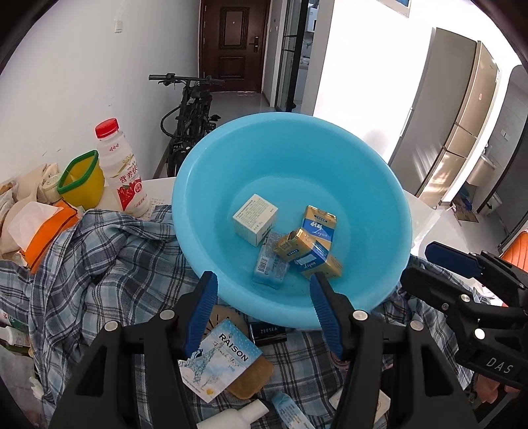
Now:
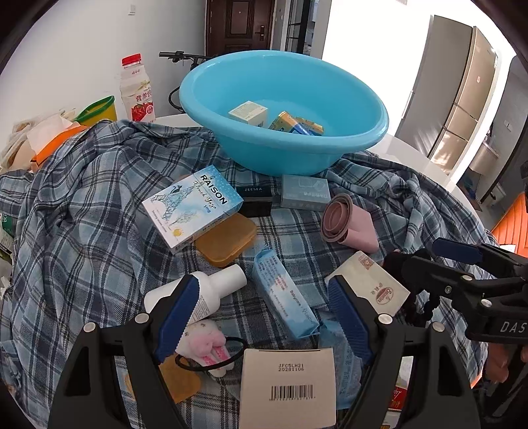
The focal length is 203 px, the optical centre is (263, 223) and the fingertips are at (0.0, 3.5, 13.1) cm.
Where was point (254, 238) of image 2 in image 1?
[272, 374]
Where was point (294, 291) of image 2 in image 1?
[306, 423]
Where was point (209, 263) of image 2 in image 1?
[237, 399]
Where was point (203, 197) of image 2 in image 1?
[226, 358]
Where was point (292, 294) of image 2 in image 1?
[305, 424]
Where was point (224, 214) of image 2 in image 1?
[247, 368]
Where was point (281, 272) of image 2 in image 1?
[297, 412]
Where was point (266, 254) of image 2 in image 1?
[285, 402]
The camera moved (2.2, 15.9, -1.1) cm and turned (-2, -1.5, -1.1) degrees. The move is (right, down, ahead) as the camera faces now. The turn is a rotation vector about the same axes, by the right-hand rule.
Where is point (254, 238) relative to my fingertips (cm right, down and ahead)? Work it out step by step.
Same point in image 1: (272, 374)
Lens distortion: too large to triangulate
Estimated depth ≈ 21.2 cm
Right of the camera = (x − centre x) × depth ÷ focal length = (254 − 263) × 21.2 ÷ 203 = -0.9 cm
Down from the camera = (y − centre y) × depth ÷ focal length = (238 − 223) × 21.2 ÷ 203 = 1.6 cm
From the fingertips = (right, down, depth) − fingertips = (-0.9, 1.6, 21.2) − (0.0, 3.5, 13.1) = (-0.9, -1.9, 8.1) cm
Would closing now pinch that exact spot? no
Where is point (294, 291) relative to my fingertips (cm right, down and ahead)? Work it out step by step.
Same point in image 1: (306, 423)
Lens distortion: too large to triangulate
Estimated depth ≈ 15.1 cm
Right of the camera ≈ 2.4 cm
Down from the camera ≈ 5.4 cm
From the fingertips = (right, down, depth) − fingertips = (2.4, 5.4, 15.1) − (0.0, 3.5, 13.1) = (2.4, 1.9, 2.0) cm
Would closing now pinch that exact spot? no
